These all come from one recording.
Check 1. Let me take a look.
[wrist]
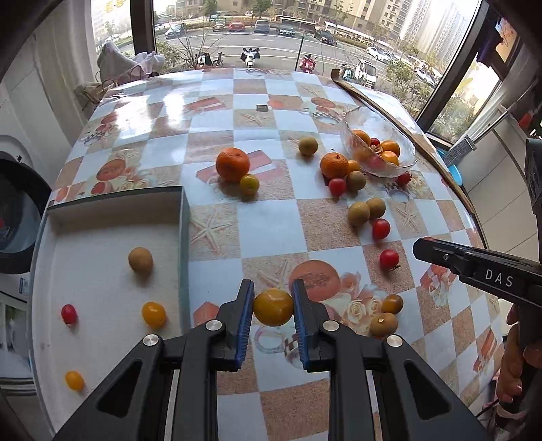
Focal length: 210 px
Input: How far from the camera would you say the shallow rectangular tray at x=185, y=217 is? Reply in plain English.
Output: Measured from the camera, the shallow rectangular tray at x=185, y=217 is 182 millimeters away.
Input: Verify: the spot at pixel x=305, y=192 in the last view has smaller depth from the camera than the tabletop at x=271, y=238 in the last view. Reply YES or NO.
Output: NO
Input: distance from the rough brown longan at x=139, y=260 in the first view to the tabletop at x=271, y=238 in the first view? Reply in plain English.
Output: The rough brown longan at x=139, y=260 in the first view and the tabletop at x=271, y=238 in the first view are 129 millimeters apart.
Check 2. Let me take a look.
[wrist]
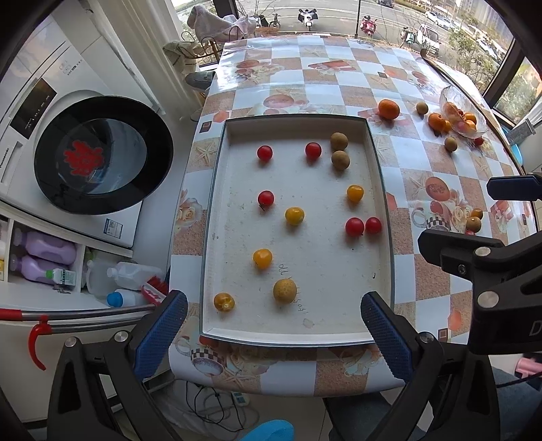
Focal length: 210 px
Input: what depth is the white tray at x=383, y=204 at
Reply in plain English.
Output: Relative to the camera, the white tray at x=383, y=204 sits at a depth of 221 millimeters.
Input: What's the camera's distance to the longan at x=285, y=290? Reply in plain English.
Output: In camera coordinates, the longan at x=285, y=290 has a depth of 209 millimeters.
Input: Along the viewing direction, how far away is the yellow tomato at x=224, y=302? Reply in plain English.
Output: The distance from the camera to the yellow tomato at x=224, y=302 comes out to 220 millimeters.
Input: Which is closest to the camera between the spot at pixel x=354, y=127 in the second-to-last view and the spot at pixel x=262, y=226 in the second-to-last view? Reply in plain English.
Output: Checking the spot at pixel x=354, y=127 in the second-to-last view against the spot at pixel x=262, y=226 in the second-to-last view, the one with less depth is the spot at pixel x=262, y=226 in the second-to-last view.
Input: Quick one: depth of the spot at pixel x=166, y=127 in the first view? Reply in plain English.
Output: The estimated depth of the spot at pixel x=166, y=127 in the first view from the camera is 265 millimeters.
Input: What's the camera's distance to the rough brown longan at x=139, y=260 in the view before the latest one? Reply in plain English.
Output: The estimated depth of the rough brown longan at x=139, y=260 in the view before the latest one from the camera is 156 millimeters.
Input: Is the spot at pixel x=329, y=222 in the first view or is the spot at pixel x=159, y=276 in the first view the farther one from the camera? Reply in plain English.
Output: Between the spot at pixel x=159, y=276 in the first view and the spot at pixel x=329, y=222 in the first view, the one that lies farther from the camera is the spot at pixel x=329, y=222 in the first view.
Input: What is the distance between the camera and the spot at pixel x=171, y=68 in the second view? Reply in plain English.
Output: Looking through the camera, the spot at pixel x=171, y=68 in the second view is about 697 millimeters away.
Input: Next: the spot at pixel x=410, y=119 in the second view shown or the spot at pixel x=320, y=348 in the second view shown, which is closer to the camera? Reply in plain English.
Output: The spot at pixel x=410, y=119 in the second view shown and the spot at pixel x=320, y=348 in the second view shown differ in depth, and the closer of them is the spot at pixel x=320, y=348 in the second view shown.
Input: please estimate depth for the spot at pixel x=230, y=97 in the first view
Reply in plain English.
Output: Relative to the camera, the spot at pixel x=230, y=97 in the first view sits at a depth of 317 millimeters.
